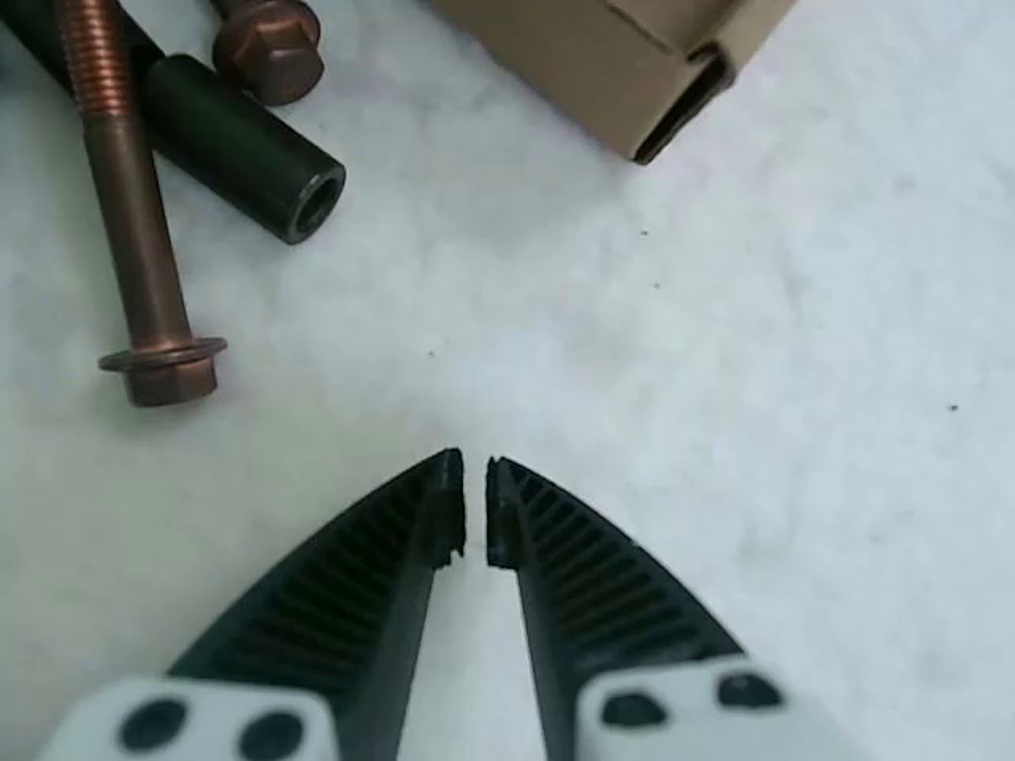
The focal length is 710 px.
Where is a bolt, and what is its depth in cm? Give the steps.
Pixel: (167, 365)
Edges: (126, 53), (168, 402)
Apparent size = sqrt((168 - 126)**2 + (402 - 53)**2) = 352 px
Real size ~ 6.2 cm
Distance = focal length * real size / apparent size = 710 * 6.2 / 352 = 12.5 cm
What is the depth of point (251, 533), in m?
0.145
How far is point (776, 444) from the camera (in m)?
0.160
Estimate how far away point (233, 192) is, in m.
0.139
